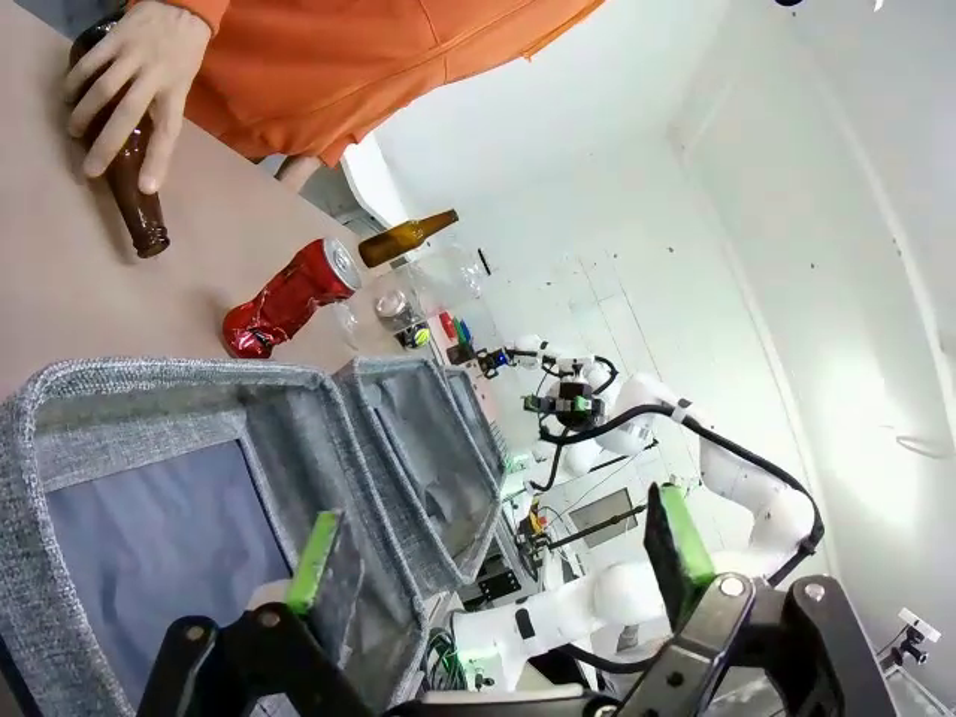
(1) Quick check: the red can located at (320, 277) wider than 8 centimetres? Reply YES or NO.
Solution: NO.
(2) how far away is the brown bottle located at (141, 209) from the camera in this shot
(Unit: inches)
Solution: 12.0 inches.
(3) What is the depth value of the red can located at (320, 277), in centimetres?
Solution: 39.6 centimetres.
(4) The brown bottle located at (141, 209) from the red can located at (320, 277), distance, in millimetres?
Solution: 146 millimetres.
